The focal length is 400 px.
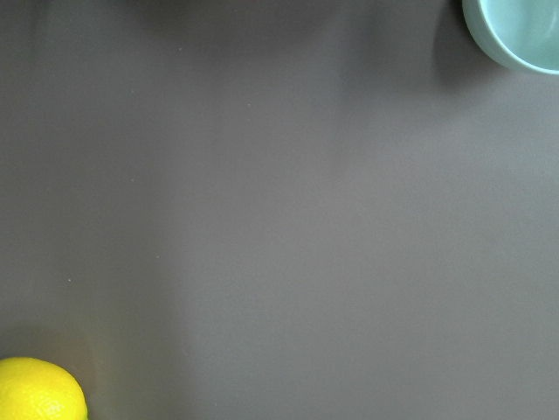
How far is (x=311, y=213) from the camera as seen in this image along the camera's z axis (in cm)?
34.2

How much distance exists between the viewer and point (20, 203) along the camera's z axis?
1.029 feet

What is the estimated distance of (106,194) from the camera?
32.0cm

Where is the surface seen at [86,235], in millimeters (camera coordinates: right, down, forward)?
(-155, 22, 323)

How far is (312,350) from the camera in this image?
35.8cm

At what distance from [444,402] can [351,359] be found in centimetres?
10.3

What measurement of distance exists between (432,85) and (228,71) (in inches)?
6.71

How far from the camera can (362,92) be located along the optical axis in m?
0.333

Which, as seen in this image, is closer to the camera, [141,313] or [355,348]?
[141,313]

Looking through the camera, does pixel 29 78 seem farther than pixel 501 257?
No

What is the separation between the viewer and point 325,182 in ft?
1.114

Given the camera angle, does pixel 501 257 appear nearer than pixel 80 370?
No

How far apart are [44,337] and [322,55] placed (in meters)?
0.322

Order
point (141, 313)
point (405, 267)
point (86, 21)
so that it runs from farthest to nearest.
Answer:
point (405, 267) → point (141, 313) → point (86, 21)

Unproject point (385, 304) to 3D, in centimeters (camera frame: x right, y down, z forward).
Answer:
(9.4, 8.6, 36.0)

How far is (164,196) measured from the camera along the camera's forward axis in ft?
1.068

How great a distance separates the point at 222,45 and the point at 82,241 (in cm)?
19.0

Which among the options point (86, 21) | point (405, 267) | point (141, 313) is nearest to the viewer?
point (86, 21)

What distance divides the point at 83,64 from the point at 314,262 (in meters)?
0.241

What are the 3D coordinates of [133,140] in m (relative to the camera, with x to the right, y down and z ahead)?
(-0.116, -0.054, 0.317)

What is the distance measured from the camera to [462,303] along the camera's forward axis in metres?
0.369

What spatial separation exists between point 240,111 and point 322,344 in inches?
8.37

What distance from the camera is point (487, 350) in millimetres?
379
